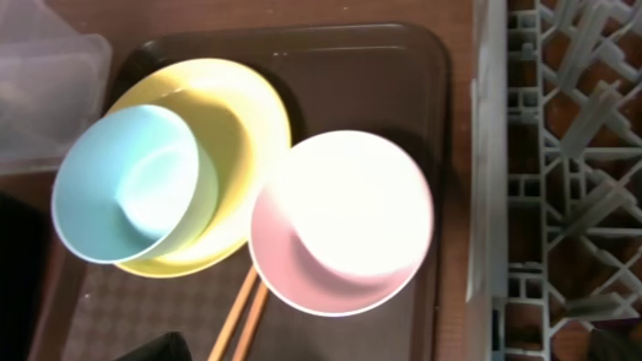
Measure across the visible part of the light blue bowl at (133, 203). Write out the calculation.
True span: about 11.9 cm
Edges: (55, 226), (202, 152)
Span in pixels = sqrt((202 - 55)^2 + (226 - 152)^2) = 165 px
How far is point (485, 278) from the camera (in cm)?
18.1
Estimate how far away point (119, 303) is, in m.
0.312
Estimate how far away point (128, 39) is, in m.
0.383
